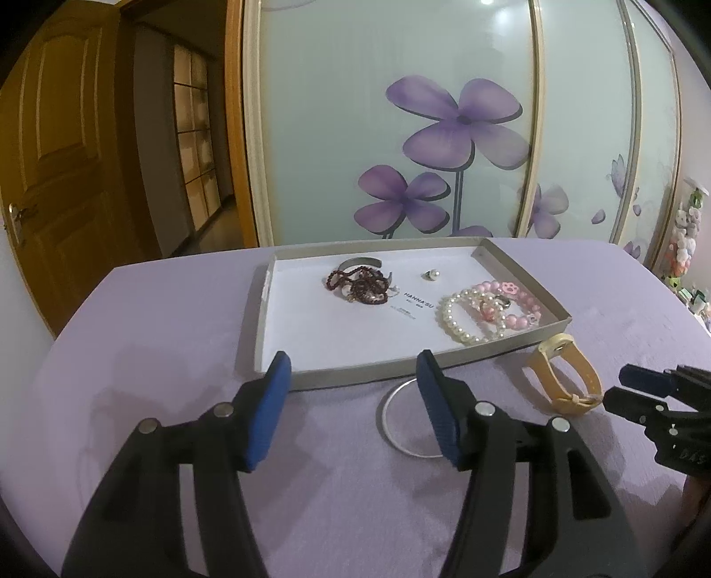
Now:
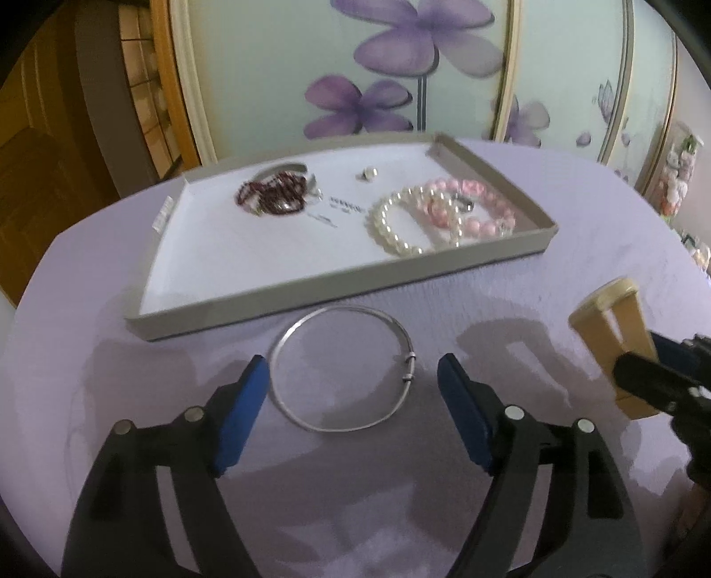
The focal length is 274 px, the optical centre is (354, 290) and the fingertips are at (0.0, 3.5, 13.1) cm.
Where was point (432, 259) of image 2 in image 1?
[485, 347]
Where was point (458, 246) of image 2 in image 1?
[502, 336]
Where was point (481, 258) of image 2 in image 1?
[517, 345]
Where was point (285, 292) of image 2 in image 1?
[391, 367]
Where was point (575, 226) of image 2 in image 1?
[587, 311]
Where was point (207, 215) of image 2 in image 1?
[300, 293]
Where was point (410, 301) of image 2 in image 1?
[470, 375]
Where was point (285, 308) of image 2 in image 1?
[387, 377]
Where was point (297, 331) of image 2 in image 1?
[398, 394]
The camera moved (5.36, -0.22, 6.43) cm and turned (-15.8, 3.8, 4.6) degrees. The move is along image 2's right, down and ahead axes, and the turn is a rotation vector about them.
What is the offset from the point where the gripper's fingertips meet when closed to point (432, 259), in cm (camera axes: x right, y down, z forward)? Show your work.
Match in image 1: (485, 347)
Lens distortion: too large to triangulate
Estimated depth ≈ 14.8 cm
Right of the camera ≈ 4.4 cm
Down from the camera ≈ -1.7 cm
Offset = (right, down, depth) - fingertips = (4.4, -1.7, 14.8) - (0.0, 3.5, 13.1) = (4.4, -5.2, 1.7) cm
Is that point where the fingertips would close? no
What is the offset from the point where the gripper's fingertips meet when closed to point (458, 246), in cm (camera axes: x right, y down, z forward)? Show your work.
Match in image 1: (502, 336)
Lens distortion: too large to triangulate
Estimated depth ≈ 14.5 cm
Right of the camera ≈ 5.9 cm
Down from the camera ≈ -2.5 cm
Offset = (right, down, depth) - fingertips = (5.9, -2.5, 14.5) - (0.0, 3.5, 13.1) = (5.9, -6.0, 1.4) cm
Is that point where the fingertips would close? no
